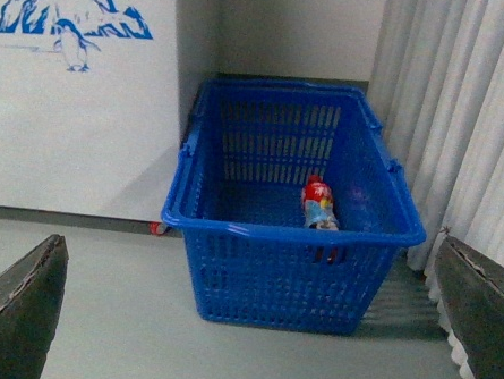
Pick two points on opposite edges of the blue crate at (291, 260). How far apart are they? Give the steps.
Real size ≈ 32.8 cm
Opposite edges: (169, 192), (419, 217)
Apparent size = sqrt((419 - 169)^2 + (217 - 192)^2) = 251 px
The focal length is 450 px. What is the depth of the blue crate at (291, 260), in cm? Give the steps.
Depth = focal length * real size / apparent size = 450 * 32.8 / 251 = 58.8 cm
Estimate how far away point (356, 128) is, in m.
0.838
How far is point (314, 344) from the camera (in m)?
0.711
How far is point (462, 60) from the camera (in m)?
0.647
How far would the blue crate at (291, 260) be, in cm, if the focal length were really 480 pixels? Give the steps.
Depth = focal length * real size / apparent size = 480 * 32.8 / 251 = 62.7 cm
